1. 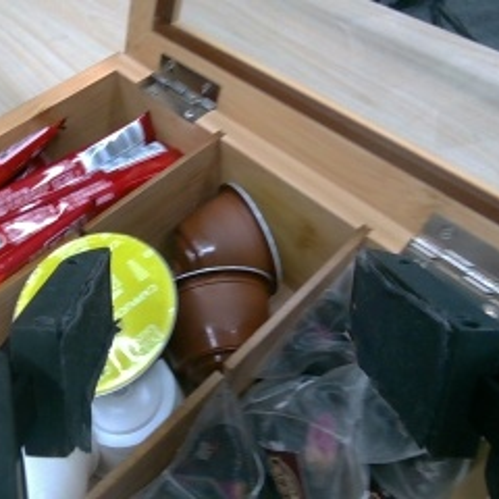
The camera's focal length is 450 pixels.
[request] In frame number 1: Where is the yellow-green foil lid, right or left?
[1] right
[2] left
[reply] 2
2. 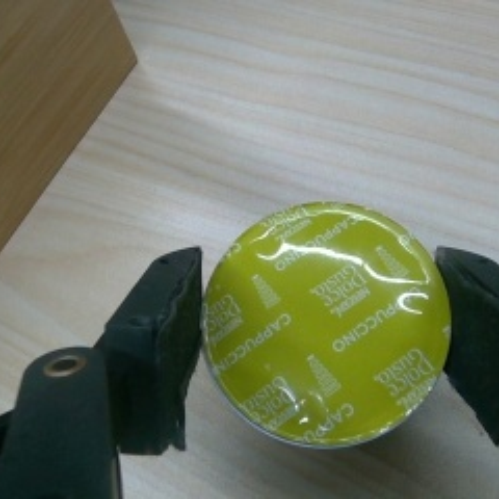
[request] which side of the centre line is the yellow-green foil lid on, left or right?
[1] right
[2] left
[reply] 1
